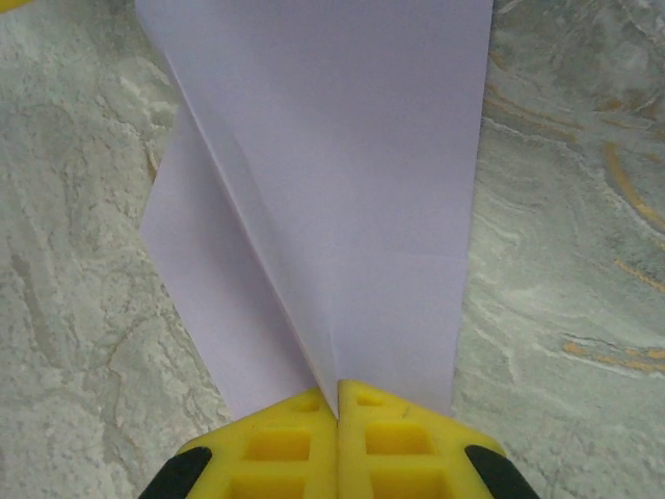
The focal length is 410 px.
in-plane offset from the gripper axis to the pale lilac paper plane @ (330, 113): left 0.00 m, up 0.06 m
